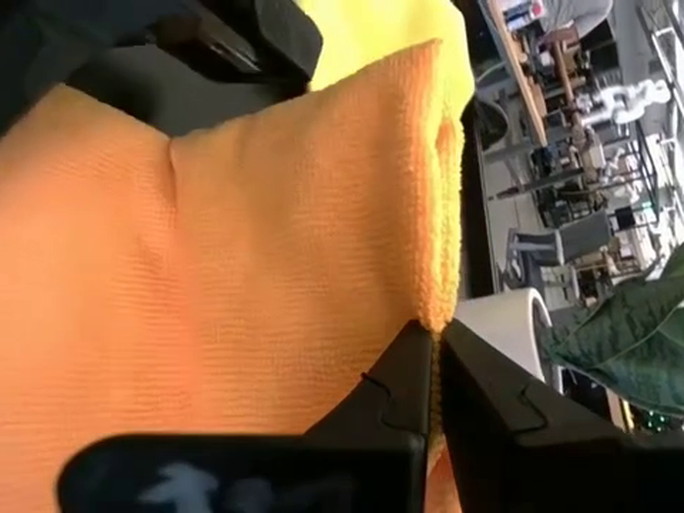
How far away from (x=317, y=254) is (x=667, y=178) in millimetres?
4790

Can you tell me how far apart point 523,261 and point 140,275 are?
303.7cm

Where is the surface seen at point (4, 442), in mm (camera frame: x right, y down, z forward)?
(-82, 46, 121)

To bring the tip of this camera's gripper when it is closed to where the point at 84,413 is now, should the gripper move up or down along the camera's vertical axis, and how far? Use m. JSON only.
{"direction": "down", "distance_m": 0.025}

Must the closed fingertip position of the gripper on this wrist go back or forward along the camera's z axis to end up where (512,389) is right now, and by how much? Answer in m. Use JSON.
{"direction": "back", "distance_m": 0.041}

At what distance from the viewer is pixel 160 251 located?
16.0 centimetres

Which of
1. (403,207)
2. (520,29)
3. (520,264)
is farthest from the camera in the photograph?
(520,264)

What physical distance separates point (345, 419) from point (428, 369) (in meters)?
0.022

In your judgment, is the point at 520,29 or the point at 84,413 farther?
the point at 520,29

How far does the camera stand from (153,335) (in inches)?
5.98

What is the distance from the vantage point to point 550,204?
391.1 cm

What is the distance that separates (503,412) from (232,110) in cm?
19.4

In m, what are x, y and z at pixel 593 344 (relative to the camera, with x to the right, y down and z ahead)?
(0.174, 0.061, 0.304)

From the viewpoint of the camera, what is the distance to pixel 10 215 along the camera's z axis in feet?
0.432

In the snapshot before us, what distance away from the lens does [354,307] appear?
0.122 meters

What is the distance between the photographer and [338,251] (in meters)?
0.125

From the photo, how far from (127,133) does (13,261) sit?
54 mm

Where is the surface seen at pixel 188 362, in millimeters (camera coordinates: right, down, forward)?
(-48, 34, 151)

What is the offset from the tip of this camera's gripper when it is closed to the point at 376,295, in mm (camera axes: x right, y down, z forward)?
(-12, -9, 10)

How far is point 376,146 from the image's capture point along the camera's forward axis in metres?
0.120

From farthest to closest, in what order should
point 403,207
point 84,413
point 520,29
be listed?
point 520,29 → point 84,413 → point 403,207

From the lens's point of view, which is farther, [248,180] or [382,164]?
[248,180]

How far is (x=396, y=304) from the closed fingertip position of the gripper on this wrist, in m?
0.012

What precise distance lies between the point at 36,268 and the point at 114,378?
0.124 ft

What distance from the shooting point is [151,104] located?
18.0 cm

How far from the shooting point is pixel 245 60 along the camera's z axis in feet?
0.546
